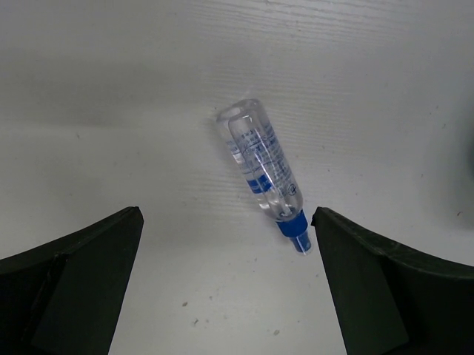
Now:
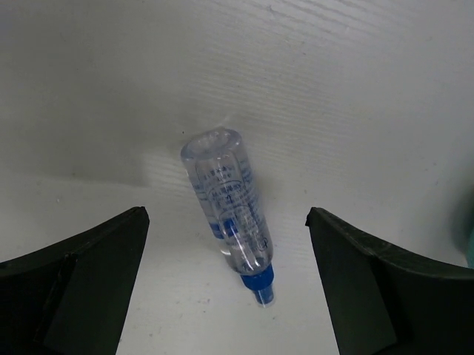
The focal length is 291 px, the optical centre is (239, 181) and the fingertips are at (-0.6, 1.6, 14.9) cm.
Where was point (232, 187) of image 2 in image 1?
[260, 147]
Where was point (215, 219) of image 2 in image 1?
[251, 175]
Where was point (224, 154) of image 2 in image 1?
[248, 115]
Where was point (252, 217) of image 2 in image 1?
[279, 168]
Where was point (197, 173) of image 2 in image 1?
[231, 136]
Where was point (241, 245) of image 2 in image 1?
[275, 195]
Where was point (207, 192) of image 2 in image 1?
[241, 152]
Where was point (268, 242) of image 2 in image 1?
[296, 188]
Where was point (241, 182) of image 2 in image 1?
[267, 142]
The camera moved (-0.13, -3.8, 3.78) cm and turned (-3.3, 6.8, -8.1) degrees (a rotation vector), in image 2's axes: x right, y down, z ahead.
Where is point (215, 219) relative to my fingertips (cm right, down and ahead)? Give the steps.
In image 1: (251, 175)
Lens distortion: small
Corrected for the turn = (251, 175) rotated by (3.3, -6.8, 8.1) degrees = (218, 158)
Shift in y = 158 − 219 = -61 px
Pixels from centre = 158 − 181 = -23 px
Depth = (focal length × move down − pixels from centre × move ahead) ÷ shift = (291 × (-3.8) − (-23) × 3.78) ÷ (-61) = (-1105.8 − (-86.94)) ÷ (-61) = -1018.86 ÷ (-61) = 16.7 cm
Right of the camera = (x − centre x) × depth ÷ focal length = (215 − 239) × 16.7 ÷ 291 = -1.4 cm
Down from the camera = (y − centre y) × depth ÷ focal length = (219 − 181) × 16.7 ÷ 291 = 2.2 cm
Offset = (right, down, depth) − fingertips = (-1.4, 2.2, 16.7) − (-0.6, 1.6, 14.9) = (-0.8, 0.6, 1.8) cm
Between the fingers? maybe
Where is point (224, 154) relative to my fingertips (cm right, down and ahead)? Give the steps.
In image 1: (248, 115)
Lens distortion: small
Corrected for the turn = (248, 115) rotated by (3.3, -6.8, 8.1) degrees = (224, 97)
Shift in y = 97 − 154 = -57 px
Pixels from centre = 97 − 181 = -84 px
Depth = (focal length × move down − pixels from centre × move ahead) ÷ shift = (291 × (-3.8) − (-84) × 3.78) ÷ (-57) = (-1105.8 − (-317.52)) ÷ (-57) = -788.28 ÷ (-57) = 13.8 cm
Right of the camera = (x − centre x) × depth ÷ focal length = (224 − 239) × 13.8 ÷ 291 = -0.7 cm
Down from the camera = (y − centre y) × depth ÷ focal length = (154 − 181) × 13.8 ÷ 291 = -1.3 cm
Offset = (right, down, depth) − fingertips = (-0.7, -1.3, 13.8) − (-0.6, 1.6, 14.9) = (-0.1, -2.9, -1.1) cm
Between the fingers? no
